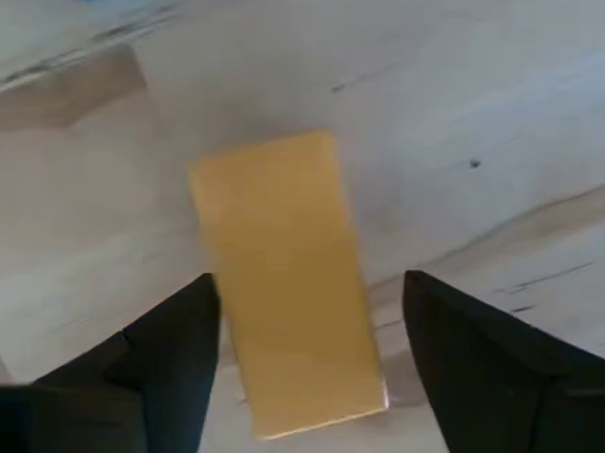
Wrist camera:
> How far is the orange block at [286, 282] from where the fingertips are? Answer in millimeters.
15
